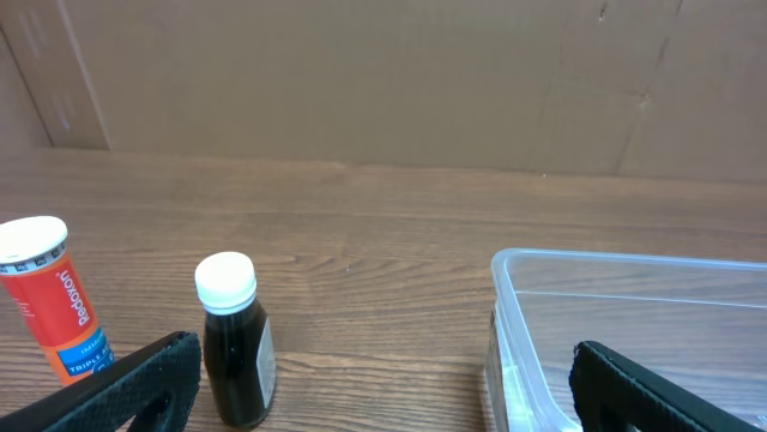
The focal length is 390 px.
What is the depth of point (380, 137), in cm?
60.4
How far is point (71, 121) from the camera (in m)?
0.599
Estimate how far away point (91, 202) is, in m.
0.475
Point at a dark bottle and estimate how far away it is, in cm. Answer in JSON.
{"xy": [237, 352], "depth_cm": 21.2}
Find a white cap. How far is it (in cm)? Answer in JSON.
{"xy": [224, 275], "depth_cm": 20.6}
